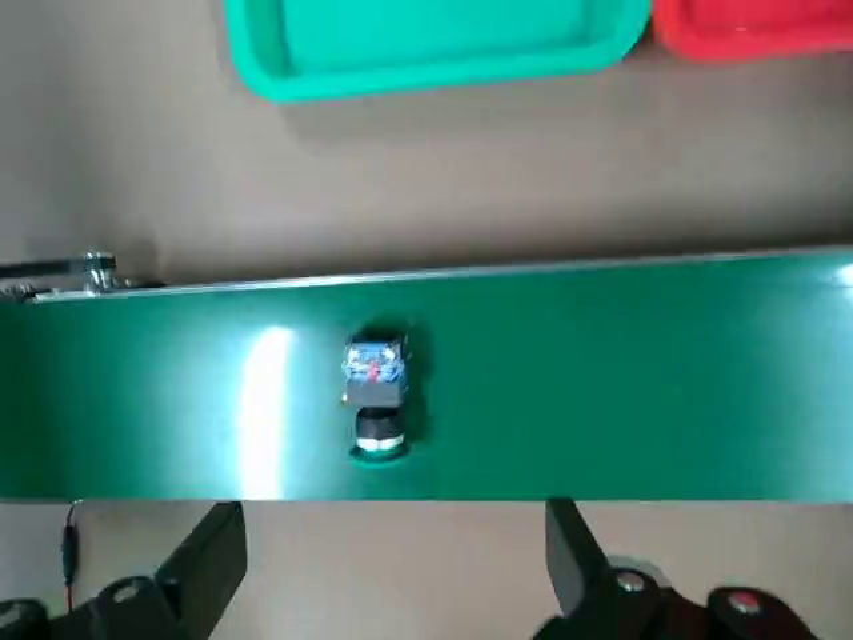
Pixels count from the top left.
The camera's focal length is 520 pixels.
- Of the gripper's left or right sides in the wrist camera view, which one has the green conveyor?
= right
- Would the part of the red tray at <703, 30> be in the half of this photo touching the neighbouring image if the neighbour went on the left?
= no
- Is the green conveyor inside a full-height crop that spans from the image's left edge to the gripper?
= no
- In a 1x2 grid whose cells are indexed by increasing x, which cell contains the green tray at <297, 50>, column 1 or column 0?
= column 0
